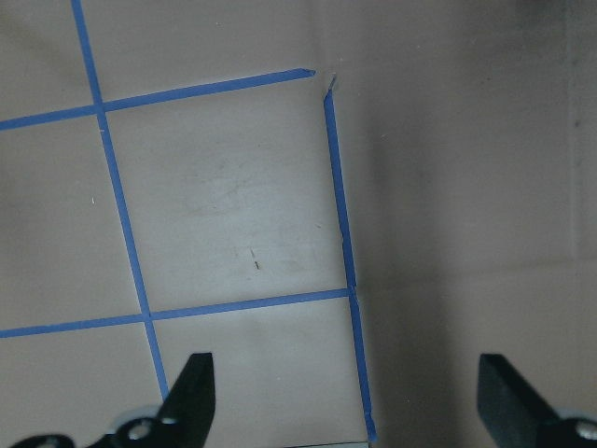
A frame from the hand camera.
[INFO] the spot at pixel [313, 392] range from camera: 20.1 inches
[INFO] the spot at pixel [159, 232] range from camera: 19.0 inches
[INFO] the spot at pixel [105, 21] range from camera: 17.4 inches
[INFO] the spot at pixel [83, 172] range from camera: 18.7 inches
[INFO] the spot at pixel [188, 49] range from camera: 17.4 inches
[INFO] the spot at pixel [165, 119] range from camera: 18.1 inches
